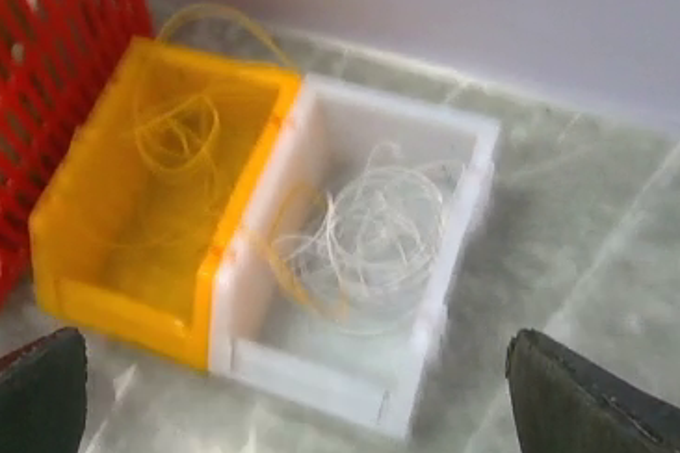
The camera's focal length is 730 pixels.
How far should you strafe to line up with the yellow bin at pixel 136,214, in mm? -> Something like 125 millimetres to the left.
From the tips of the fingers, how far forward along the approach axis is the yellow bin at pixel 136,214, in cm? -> 26.2 centimetres or so.
